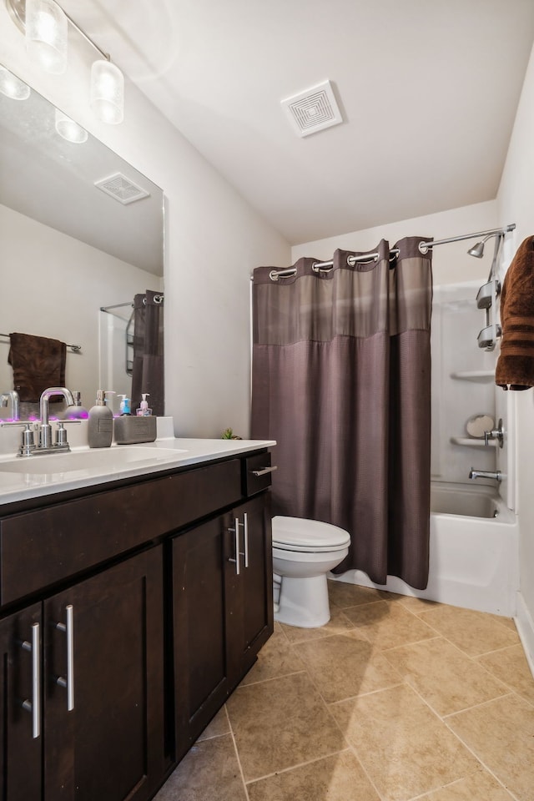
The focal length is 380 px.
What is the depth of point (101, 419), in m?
1.309
